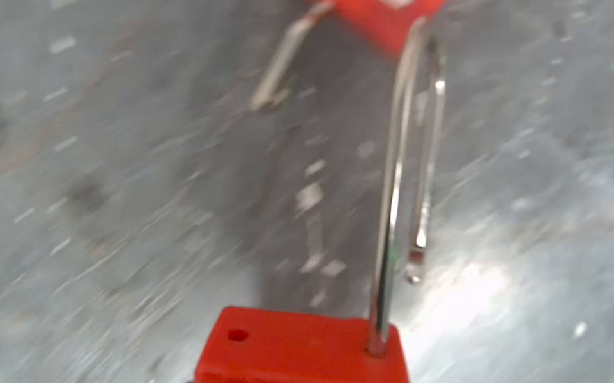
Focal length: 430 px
Tell me how far into the scene point [143, 280] sits, measured from the camera. (Unit: centimetres) No need to be exact. Answer in JSON.
=> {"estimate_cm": 13}
Depth estimate for the red padlock seen at [303, 372], please. (Unit: centimetres) No need to be exact. Answer in JSON.
=> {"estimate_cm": 8}
How far back from the lens is point [294, 283], in centimetres? No need to be exact. Answer in JSON.
=> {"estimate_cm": 12}
Estimate the distance from the camera to point [514, 269]. (Unit: centimetres) No need to be exact. Answer in JSON.
=> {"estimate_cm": 12}
